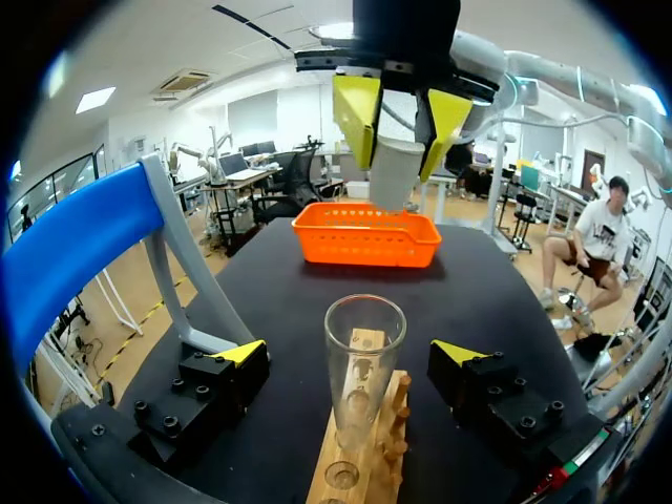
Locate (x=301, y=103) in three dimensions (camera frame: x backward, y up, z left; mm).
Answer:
(-4164, 3716, 1039)

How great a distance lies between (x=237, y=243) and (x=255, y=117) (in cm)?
429.9

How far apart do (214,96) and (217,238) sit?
3.680 m

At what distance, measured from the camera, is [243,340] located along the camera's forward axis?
0.228 metres

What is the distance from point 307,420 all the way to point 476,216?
3463 millimetres

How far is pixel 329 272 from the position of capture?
0.439 m

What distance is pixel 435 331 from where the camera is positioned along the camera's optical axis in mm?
301

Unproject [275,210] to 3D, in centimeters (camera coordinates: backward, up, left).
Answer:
(-169.7, 41.8, 56.8)

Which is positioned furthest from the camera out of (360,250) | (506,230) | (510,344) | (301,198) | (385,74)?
(506,230)

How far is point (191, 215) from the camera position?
3.475 meters

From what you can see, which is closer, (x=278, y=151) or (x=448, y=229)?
(x=448, y=229)

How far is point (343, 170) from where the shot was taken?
354.9cm

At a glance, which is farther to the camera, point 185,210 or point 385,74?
point 185,210

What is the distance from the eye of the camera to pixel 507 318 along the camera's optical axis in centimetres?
30.2

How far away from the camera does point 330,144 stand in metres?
4.592

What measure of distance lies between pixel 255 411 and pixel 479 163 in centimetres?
518.5

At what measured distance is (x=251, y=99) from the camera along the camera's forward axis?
4.167 metres
